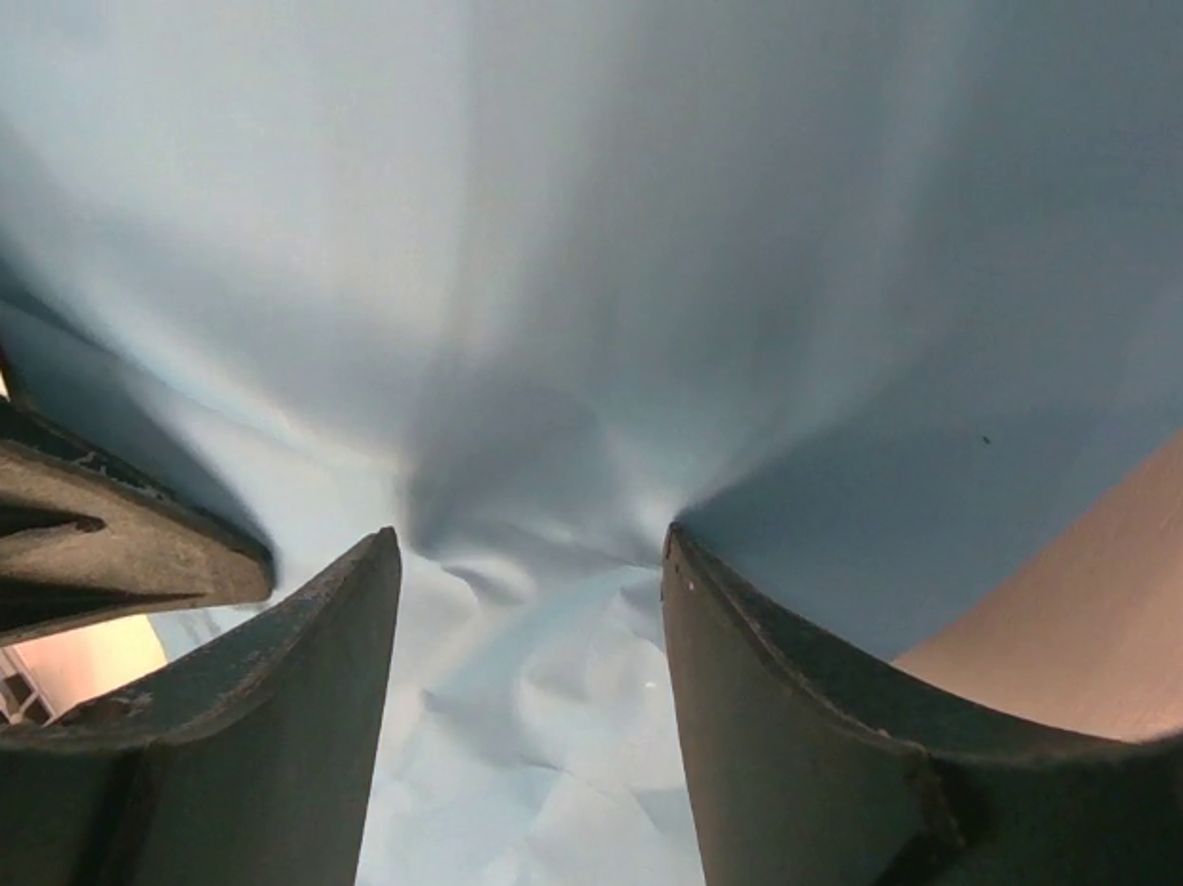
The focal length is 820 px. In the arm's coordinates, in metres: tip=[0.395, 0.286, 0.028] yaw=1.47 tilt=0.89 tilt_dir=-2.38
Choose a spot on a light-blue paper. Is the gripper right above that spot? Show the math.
Light-blue paper: pixel (506, 276)
Going straight down, the gripper lands at: (566, 530)
Gap right in the picture ≈ -0.008 m
Gap up in the picture ≈ 0.047 m
Picture right, in the arm's axes = (cos(yaw), sin(yaw)) = (cos(1.47), sin(1.47)) = (0.101, 0.995)
Picture up, in the arm's axes = (-sin(yaw), cos(yaw)) = (-0.995, 0.101)
Move = gap right * picture right + gap up * picture up = -0.008 * (0.101, 0.995) + 0.047 * (-0.995, 0.101) = (-0.048, -0.003) m
New position = tip + move = (0.395, 0.286) + (-0.048, -0.003) = (0.347, 0.283) m
Length of the move = sqrt((-0.048)^2 + (-0.003)^2) = 0.048 m
Lined up (within 0.02 m)? 0.048 >= 0.02, so no
